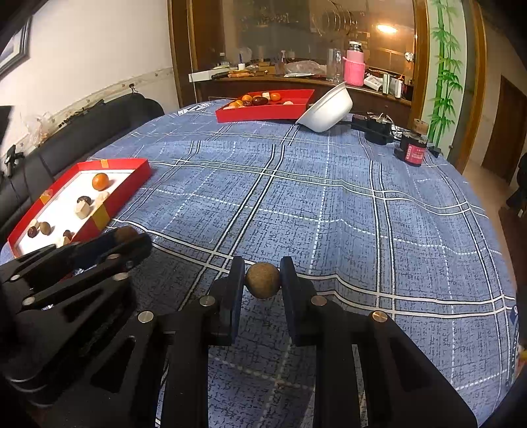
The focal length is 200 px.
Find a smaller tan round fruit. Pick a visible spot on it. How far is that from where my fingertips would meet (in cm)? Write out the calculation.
Where the fingertips would meet: at (262, 270), depth: about 12.9 cm
Smaller tan round fruit: at (263, 280), depth: about 10.5 cm
Ahead = object depth - fingertip depth = 10.5 - 12.9 = -2.4 cm
Right of the fingertips: about 0.0 cm
Down from the fingertips: about -0.1 cm
Total distance = sqrt(ahead^2 + right^2 + down^2) = sqrt((-2.4)^2 + 0.0^2 + (-0.1)^2) = 2.4 cm
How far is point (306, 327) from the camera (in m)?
0.067
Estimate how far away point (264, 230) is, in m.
0.201
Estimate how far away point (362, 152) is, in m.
0.325
